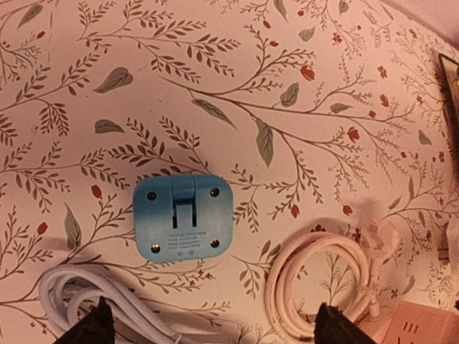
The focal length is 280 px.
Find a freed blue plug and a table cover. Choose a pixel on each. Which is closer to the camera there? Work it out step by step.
Freed blue plug: at (183, 216), depth ≈ 17.5 cm
Table cover: at (322, 55), depth ≈ 25.1 cm
Comparison: 17.5 < 25.1
Closer: freed blue plug
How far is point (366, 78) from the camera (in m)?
0.262
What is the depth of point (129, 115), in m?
0.200
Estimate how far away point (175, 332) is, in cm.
17.3
